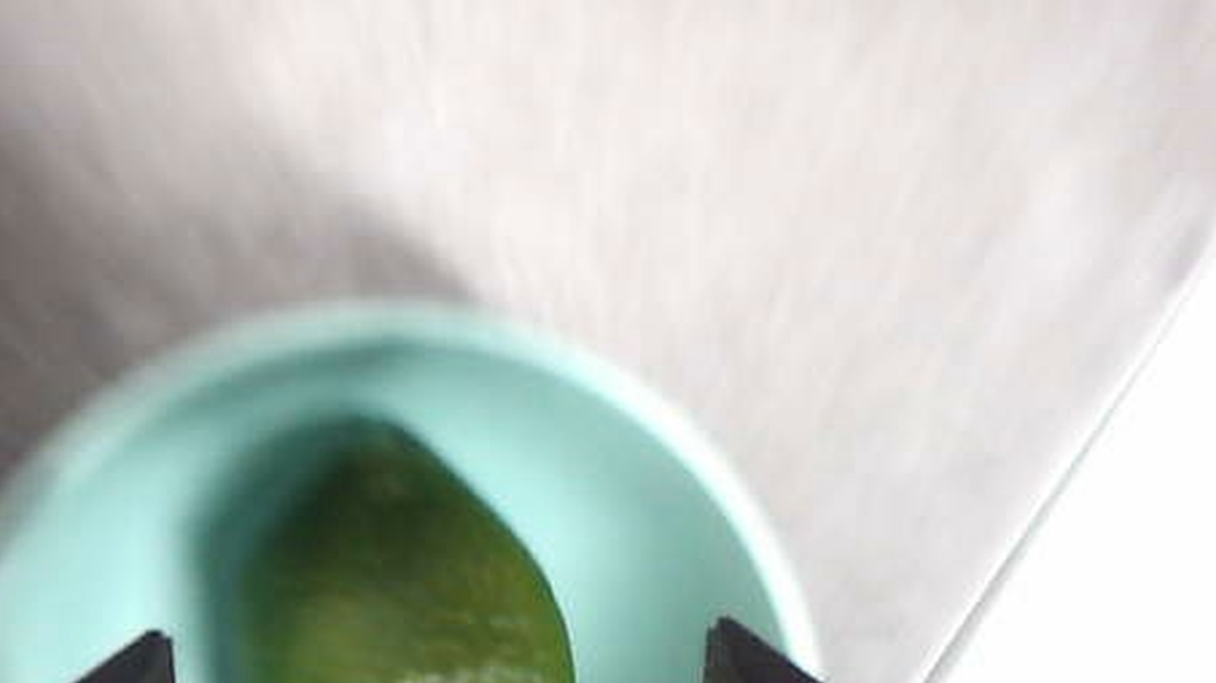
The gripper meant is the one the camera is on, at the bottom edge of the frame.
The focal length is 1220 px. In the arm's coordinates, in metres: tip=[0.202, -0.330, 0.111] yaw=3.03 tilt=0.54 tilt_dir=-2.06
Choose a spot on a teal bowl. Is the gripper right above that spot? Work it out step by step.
Teal bowl: at (644, 528)
Where the gripper would land: (383, 628)
Error right in the image ≈ 0.044 m
Error up in the image ≈ 0.013 m
Image right, in the arm's axes = (cos(yaw), sin(yaw)) = (cos(3.03), sin(3.03)) = (-0.994, 0.111)
Image up, in the arm's axes = (-sin(yaw), cos(yaw)) = (-0.111, -0.994)
Move = error right × image right + error up × image up = 0.044 × (-0.994, 0.111) + 0.013 × (-0.111, -0.994) = (-0.045, -0.008) m
Target = tip + move = (0.202, -0.330) + (-0.045, -0.008) = (0.157, -0.338) m
Distance to move = √((-0.045)² + (-0.008)²) = 0.046 m
Lined up (within 0.02 m)? 0.046 ≥ 0.02, so no
